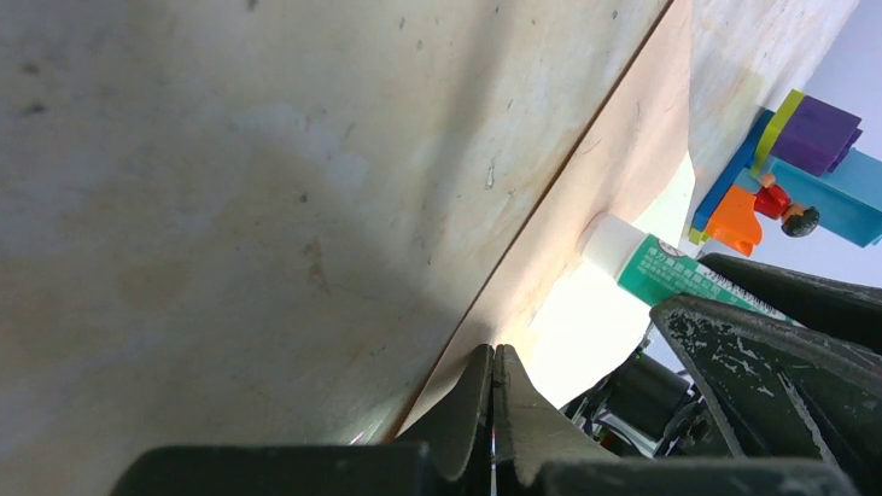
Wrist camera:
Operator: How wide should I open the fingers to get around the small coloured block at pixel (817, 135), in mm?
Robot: Close to 40 millimeters.
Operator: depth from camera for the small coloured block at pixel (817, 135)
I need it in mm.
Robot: 345 millimeters.
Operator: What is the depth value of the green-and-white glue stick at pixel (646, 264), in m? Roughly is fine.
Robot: Close to 0.16 meters.
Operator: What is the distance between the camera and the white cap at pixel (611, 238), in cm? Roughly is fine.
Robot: It's roughly 16 centimeters from the lens.
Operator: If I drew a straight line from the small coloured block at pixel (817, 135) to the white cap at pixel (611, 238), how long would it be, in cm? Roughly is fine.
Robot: ~27 centimeters
